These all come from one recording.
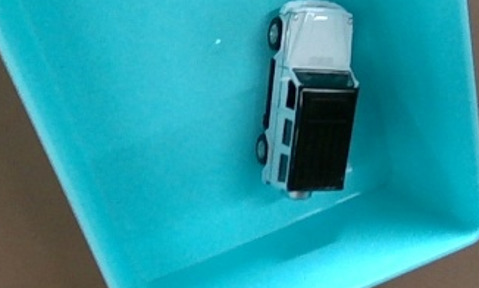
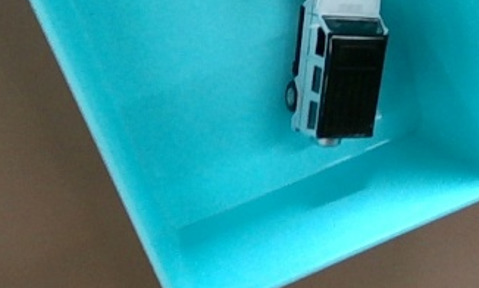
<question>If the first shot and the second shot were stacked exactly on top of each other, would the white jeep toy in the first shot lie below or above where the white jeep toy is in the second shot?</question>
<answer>Below.</answer>
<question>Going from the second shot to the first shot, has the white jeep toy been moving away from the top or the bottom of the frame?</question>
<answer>The top.</answer>
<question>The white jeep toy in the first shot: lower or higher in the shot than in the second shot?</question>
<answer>Lower.</answer>
